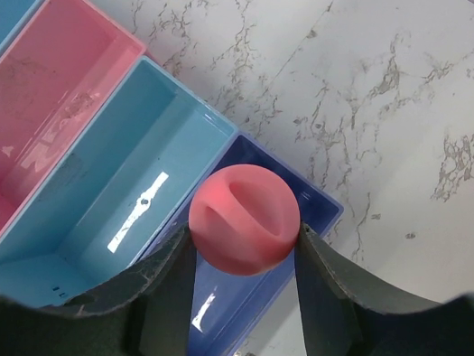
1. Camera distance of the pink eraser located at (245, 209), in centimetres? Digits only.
12.5
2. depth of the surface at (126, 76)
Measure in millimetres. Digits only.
210
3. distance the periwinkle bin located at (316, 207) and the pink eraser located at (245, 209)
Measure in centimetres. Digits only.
10.8
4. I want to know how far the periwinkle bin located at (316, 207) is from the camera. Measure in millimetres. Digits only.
222
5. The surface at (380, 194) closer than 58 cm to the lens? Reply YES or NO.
YES.
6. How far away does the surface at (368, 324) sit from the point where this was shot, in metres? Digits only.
0.057
